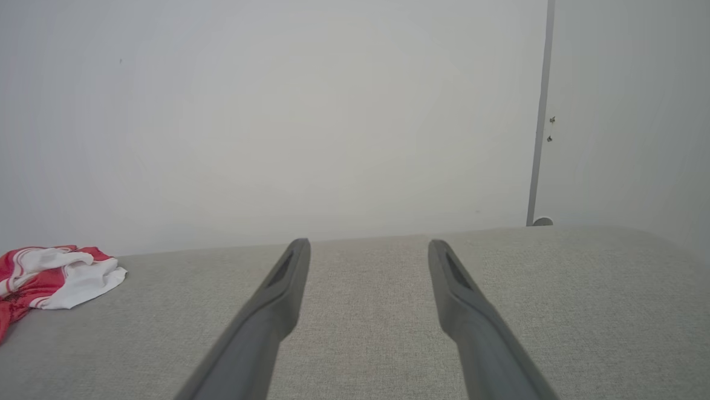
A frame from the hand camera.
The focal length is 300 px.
How much more distant from the viewpoint is the surface at [569, 28] than the surface at [479, 344], in cm?
45.7 cm
Which is farther out, the surface at [120, 230] or the surface at [286, 144]?
The surface at [120, 230]
Determine whether the surface at [415, 325] is positioned at a distance of less than 70 cm from the camera. Answer yes or no.
Yes
Where along the depth axis is the surface at [103, 275], counting from the camera, in cm?
45.8 cm
What's the distance from my viewpoint to the surface at [288, 152], in cm?
61.2 cm
